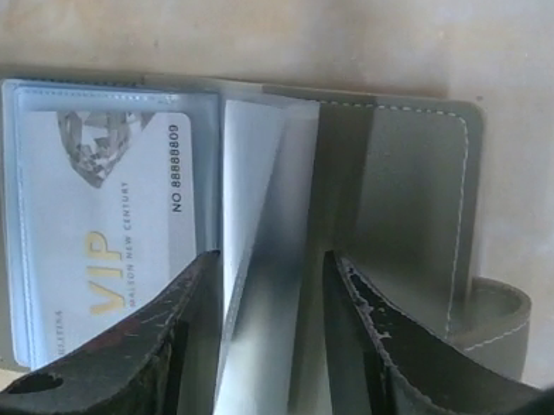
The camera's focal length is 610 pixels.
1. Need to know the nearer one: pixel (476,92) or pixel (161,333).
Pixel (161,333).
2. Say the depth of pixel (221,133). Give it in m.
About 0.164 meters.
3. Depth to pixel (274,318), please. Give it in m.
About 0.175 meters.
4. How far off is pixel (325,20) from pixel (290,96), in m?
About 0.023 meters.
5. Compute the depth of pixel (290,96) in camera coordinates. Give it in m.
About 0.171 meters.
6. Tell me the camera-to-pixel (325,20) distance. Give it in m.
About 0.165 meters.
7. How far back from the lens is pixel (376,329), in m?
About 0.095 meters.
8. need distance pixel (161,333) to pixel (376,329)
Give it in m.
About 0.033 meters.
